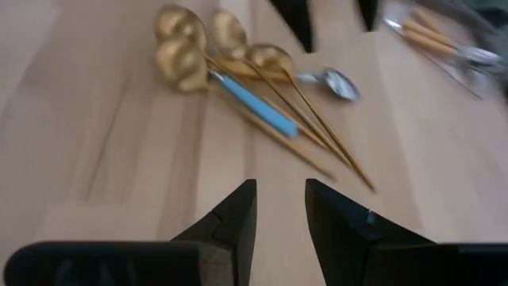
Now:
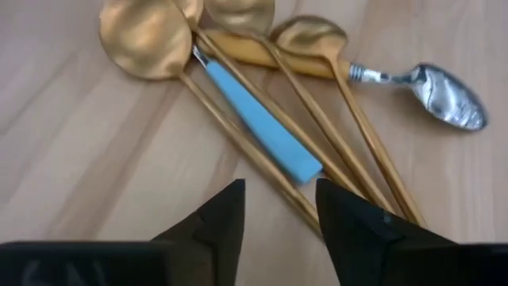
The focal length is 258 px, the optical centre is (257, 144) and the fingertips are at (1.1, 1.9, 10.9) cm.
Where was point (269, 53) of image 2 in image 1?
[253, 69]
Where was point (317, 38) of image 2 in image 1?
[277, 58]
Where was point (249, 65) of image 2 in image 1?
[244, 77]
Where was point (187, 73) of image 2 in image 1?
[209, 85]
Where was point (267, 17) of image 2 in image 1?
[244, 46]
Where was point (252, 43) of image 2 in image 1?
[241, 63]
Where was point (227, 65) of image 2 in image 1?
[233, 78]
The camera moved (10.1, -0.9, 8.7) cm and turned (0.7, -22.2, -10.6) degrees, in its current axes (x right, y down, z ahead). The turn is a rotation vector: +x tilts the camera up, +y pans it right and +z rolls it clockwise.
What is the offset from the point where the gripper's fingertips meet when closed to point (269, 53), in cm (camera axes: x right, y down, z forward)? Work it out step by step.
Same point in image 1: (253, 69)
Lens distortion: small
Without the rotation = (253, 69) rotated by (-0.7, 22.2, 10.6) degrees = (372, 77)
Shift in x = 372 - 269 = 103 px
Pixels from centre = 372 - 257 = 115 px
Depth = (focal length * move right - pixels from centre * move ahead) / shift = (258 * 10.1 - 115 * 8.7) / 103 = (2605.8 - 1000.5) / 103 = 1605.3 / 103 = 15.6 cm
Right of the camera = (x - centre x) * depth / focal length = (269 - 257) * 15.6 / 258 = 0.7 cm
Down from the camera = (y - centre y) * depth / focal length = (53 - 144) * 15.6 / 258 = -5.5 cm
Offset = (right, down, depth) - fingertips = (0.7, -5.5, 15.6) - (1.1, 1.9, 10.9) = (-0.4, -7.4, 4.7) cm
Is that point where the fingertips would close? no
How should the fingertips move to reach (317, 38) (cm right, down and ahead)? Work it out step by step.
Same point in image 1: (277, 58)
Lens distortion: small
Without the rotation = (277, 58) rotated by (-0.7, 22.2, 10.6) degrees = (404, 67)
Shift in x = 404 - 317 = 87 px
Pixels from centre = 404 - 257 = 147 px
Depth = (focal length * move right - pixels from centre * move ahead) / shift = (258 * 10.1 - 147 * 8.7) / 87 = (2605.8 - 1278.9) / 87 = 1326.9 / 87 = 15.3 cm
Right of the camera = (x - centre x) * depth / focal length = (317 - 257) * 15.3 / 258 = 3.6 cm
Down from the camera = (y - centre y) * depth / focal length = (38 - 144) * 15.3 / 258 = -6.3 cm
Offset = (right, down, depth) - fingertips = (3.6, -6.3, 15.3) - (1.1, 1.9, 10.9) = (2.5, -8.2, 4.4) cm
Is that point where the fingertips would close? no
